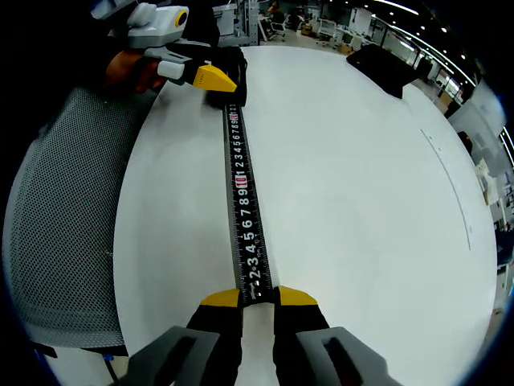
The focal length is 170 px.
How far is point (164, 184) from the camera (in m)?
0.163
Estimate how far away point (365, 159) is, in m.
0.180
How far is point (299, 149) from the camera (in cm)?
18.1
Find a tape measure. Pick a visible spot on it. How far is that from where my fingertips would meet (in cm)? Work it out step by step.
Where the fingertips would meet: at (263, 282), depth ≈ 12.5 cm
Tape measure: at (249, 244), depth ≈ 11.9 cm
Ahead = object depth − fingertip depth = 11.9 − 12.5 = -0.6 cm
Right of the fingertips ≈ -1.0 cm
Down from the fingertips ≈ -3.3 cm
Total distance = √(ahead² + right² + down²) = √((-0.6)² + (-1.0)² + (-3.3)²) = 3.5 cm
